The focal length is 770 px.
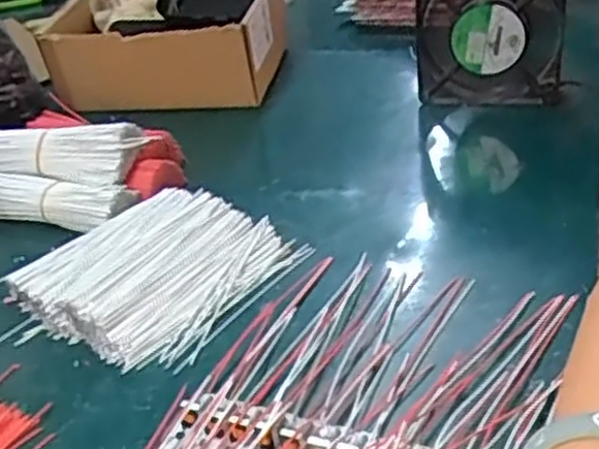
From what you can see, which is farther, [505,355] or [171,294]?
[171,294]

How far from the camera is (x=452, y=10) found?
2.275 feet

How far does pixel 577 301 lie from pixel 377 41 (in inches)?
19.24

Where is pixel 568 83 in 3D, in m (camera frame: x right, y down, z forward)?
(0.232, -0.122, 0.686)

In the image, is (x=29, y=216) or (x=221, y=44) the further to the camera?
(x=221, y=44)

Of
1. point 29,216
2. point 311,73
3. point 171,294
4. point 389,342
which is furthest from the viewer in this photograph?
point 311,73

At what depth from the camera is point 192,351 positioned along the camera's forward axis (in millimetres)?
460

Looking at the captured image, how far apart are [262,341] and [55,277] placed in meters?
0.16

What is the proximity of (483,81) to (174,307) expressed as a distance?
0.36m

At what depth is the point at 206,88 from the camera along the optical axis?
0.76 m

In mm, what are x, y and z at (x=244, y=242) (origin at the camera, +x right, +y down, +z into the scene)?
(-39, 12, 538)

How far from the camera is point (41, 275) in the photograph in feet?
1.68

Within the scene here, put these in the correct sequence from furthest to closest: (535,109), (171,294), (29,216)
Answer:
(535,109), (29,216), (171,294)

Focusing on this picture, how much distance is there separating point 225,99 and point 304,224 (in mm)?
255

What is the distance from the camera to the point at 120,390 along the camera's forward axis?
1.426 ft

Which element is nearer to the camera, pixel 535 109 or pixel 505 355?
pixel 505 355

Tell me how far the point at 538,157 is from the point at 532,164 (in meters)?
0.01

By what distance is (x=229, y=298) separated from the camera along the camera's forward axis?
0.50 metres

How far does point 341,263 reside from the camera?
0.52 m

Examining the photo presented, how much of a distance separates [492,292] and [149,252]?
0.22 meters

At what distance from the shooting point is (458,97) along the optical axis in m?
0.71

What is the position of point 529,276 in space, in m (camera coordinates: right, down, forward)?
(0.142, 0.032, 0.483)

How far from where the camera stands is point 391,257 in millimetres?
516
